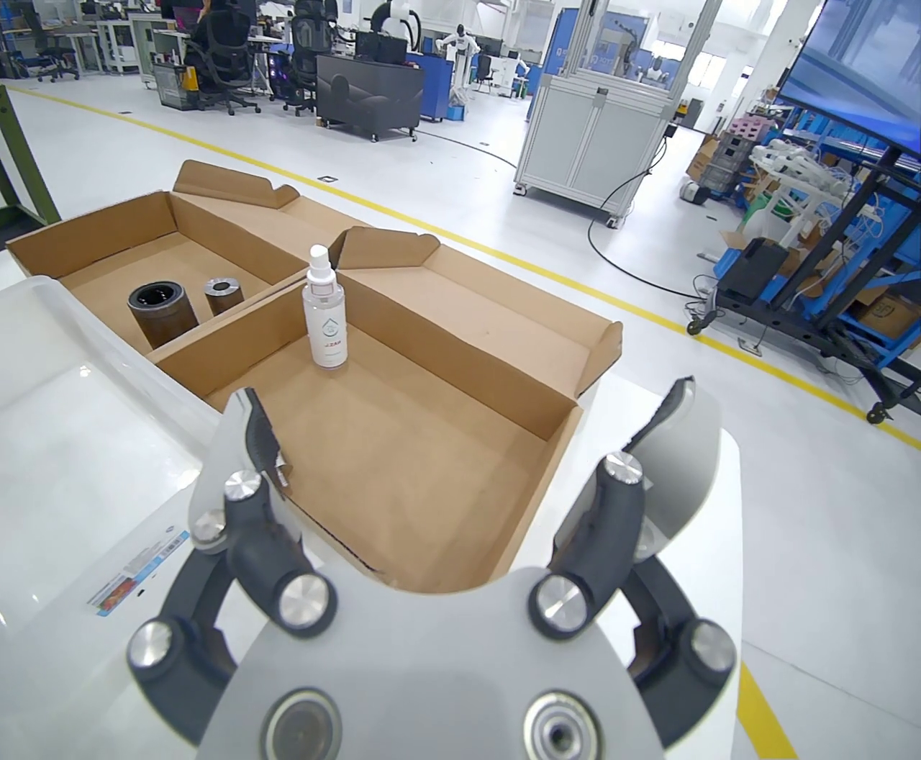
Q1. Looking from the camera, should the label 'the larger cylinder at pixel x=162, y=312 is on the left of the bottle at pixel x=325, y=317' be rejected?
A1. No

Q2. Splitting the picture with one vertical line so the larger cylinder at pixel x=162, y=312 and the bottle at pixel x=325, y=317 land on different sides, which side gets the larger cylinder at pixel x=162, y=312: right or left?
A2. Left

